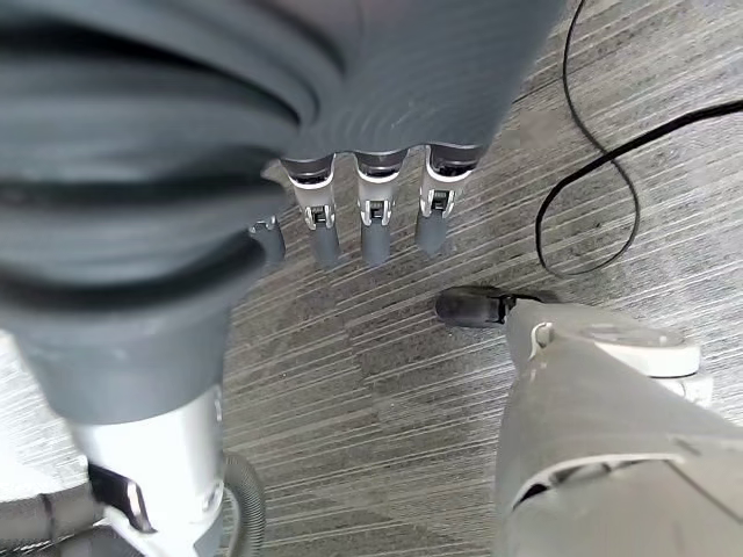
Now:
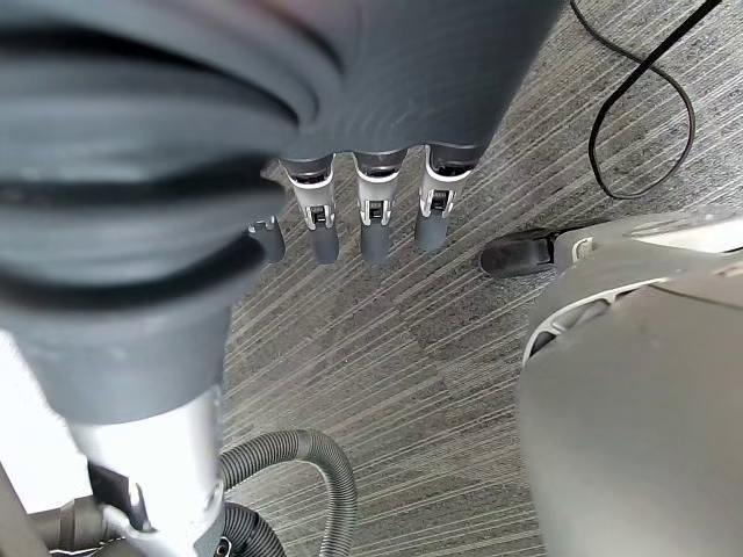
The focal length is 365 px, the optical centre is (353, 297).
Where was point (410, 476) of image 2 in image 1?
[323, 504]
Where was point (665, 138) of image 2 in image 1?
[618, 233]
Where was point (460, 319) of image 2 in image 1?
[405, 356]
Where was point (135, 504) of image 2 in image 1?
on the gripper
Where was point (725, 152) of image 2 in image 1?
[664, 257]
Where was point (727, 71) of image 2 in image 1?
[681, 186]
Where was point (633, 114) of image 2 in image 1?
[596, 203]
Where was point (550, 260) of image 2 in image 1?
[499, 320]
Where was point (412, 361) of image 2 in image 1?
[351, 388]
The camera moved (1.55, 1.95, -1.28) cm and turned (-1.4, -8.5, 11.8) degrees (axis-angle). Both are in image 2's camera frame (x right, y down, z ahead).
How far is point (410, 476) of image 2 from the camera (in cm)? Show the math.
Same point in image 1: (323, 504)
Lens distortion: small
Corrected for the turn = (323, 504) rotated by (1.4, 8.5, -11.8) degrees = (419, 490)
Shift in y = 490 - 476 = 14 px
Pixels from centre = 490 - 297 = 193 px
Depth = (focal length * move down - pixels from centre * move ahead) / shift = (365 * 1.95 - 193 * (-1.28)) / 14 = (711.75 - (-247.04)) / 14 = 958.79 / 14 = 68.5 cm
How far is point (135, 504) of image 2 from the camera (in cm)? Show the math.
Same point in image 1: it moves with the camera, so can't triangulate
Depth by eye ≈ 6.5 cm
